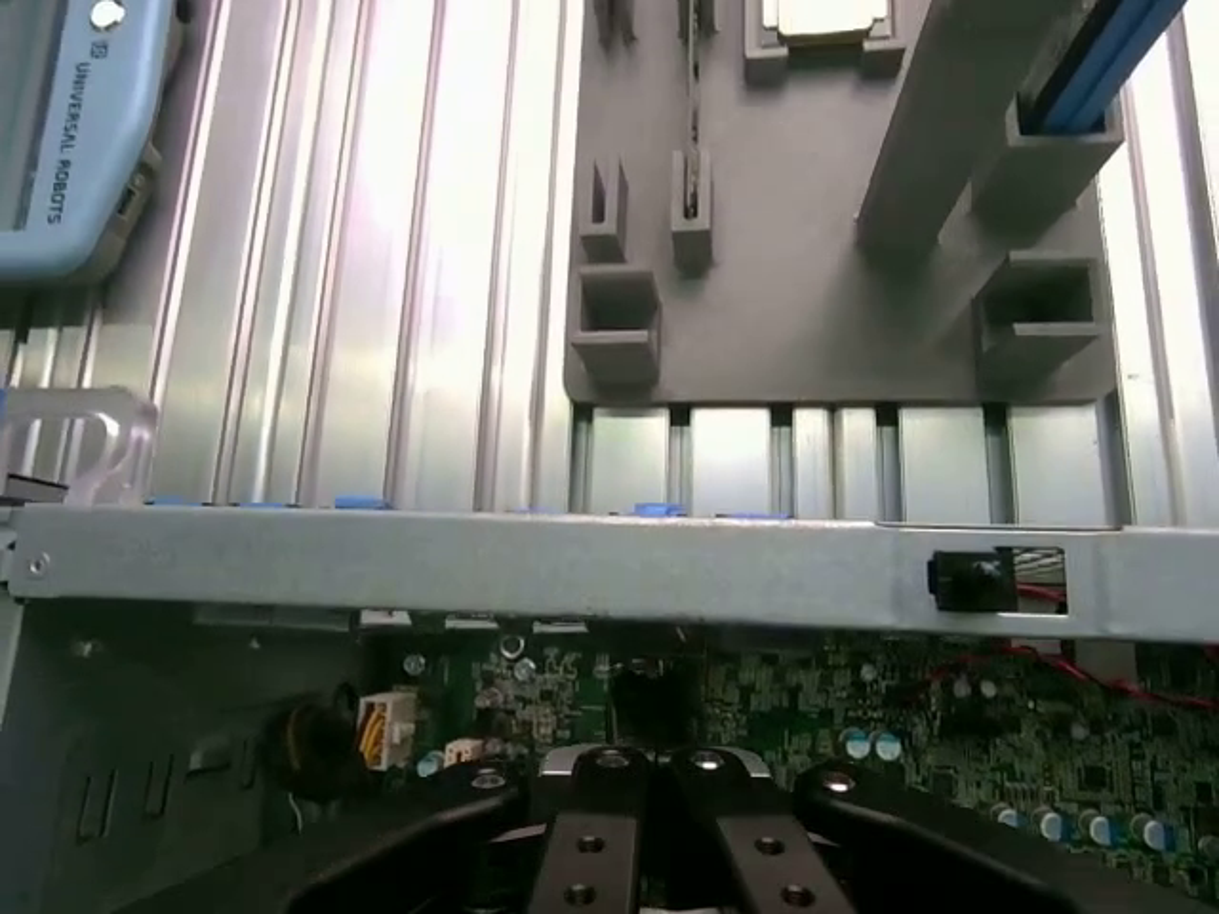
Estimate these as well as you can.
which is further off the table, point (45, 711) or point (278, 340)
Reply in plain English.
It's point (45, 711).
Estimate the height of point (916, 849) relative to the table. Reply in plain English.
Its height is 19.1 cm.
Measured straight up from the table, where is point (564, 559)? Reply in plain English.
It's 17.1 cm up.
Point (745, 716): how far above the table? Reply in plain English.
Its height is 1.9 cm.
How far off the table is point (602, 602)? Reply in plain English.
Its height is 17.1 cm.
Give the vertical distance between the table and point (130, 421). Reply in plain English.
It's 13.5 cm up.
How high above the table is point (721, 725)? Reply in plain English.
It's 1.9 cm up.
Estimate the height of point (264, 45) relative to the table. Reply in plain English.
It's 0.0 cm up.
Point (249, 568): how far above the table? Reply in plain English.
It's 17.1 cm up.
